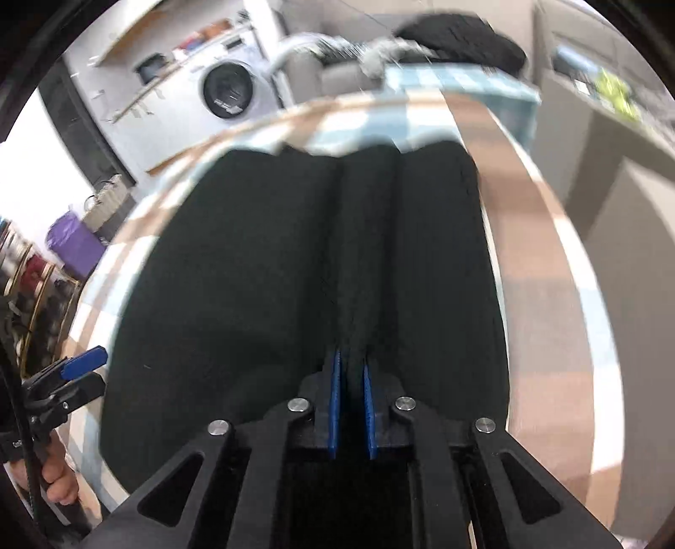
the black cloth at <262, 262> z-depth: 6.1 inches.
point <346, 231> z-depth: 6.2 inches.
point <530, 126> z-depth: 25.7 inches.
